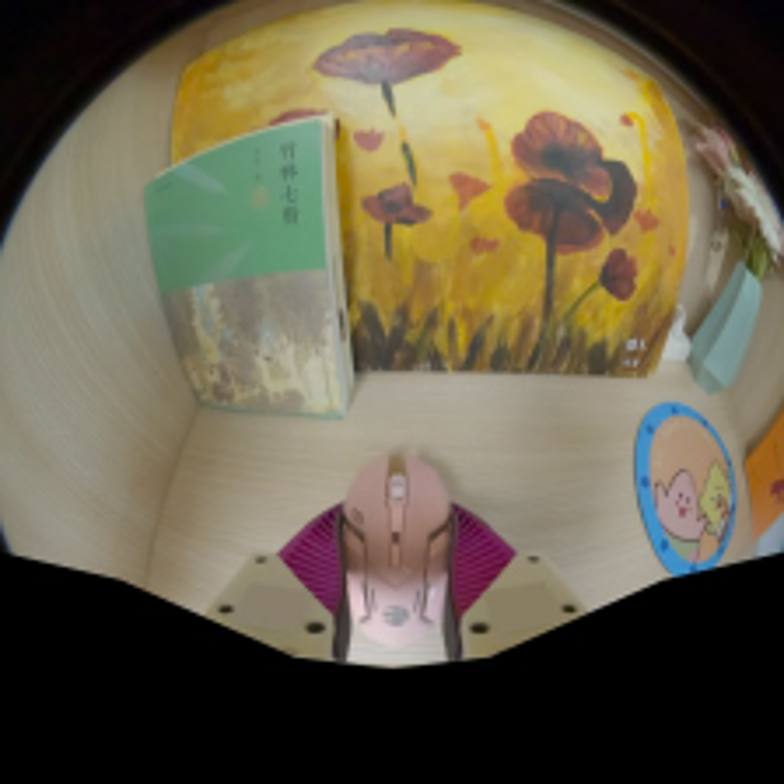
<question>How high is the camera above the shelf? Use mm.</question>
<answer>It's 214mm up.</answer>
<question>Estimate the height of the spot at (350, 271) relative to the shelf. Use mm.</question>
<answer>Its height is 102mm.</answer>
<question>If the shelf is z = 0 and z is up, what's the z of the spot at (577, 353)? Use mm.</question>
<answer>Its height is 35mm.</answer>
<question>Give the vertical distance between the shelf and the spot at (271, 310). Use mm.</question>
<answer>It's 99mm up.</answer>
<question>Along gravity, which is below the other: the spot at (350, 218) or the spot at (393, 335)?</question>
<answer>The spot at (393, 335) is lower.</answer>
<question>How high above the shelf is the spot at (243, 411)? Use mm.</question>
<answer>Its height is 0mm.</answer>
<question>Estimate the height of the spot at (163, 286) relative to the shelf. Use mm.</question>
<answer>Its height is 134mm.</answer>
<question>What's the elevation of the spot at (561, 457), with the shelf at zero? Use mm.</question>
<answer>Its height is 0mm.</answer>
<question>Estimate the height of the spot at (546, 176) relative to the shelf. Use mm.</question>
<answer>It's 187mm up.</answer>
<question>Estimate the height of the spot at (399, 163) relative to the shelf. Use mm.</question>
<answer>It's 186mm up.</answer>
